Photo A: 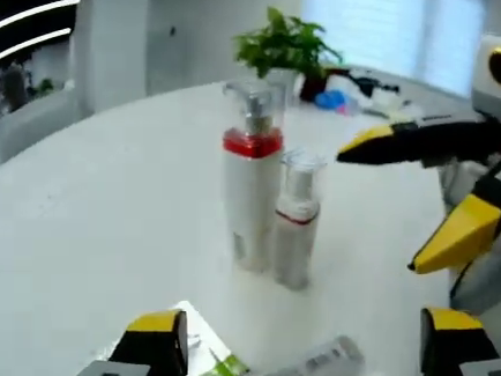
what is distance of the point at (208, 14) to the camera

223.2cm

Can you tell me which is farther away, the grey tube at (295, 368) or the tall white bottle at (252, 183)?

the tall white bottle

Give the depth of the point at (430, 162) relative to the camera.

15.4cm

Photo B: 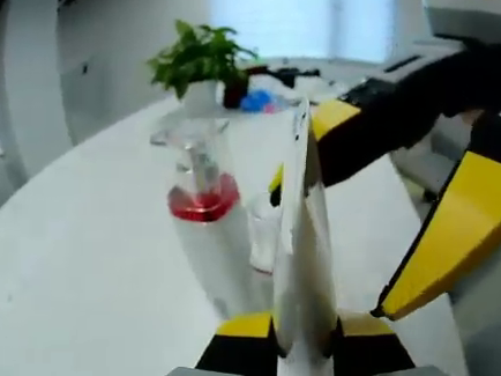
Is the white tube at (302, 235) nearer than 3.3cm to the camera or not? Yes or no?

no

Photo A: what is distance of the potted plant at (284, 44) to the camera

80.6cm

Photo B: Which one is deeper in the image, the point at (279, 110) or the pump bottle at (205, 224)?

the point at (279, 110)

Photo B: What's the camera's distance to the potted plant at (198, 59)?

72.4cm

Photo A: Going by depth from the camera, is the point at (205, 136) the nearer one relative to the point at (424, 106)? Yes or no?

yes

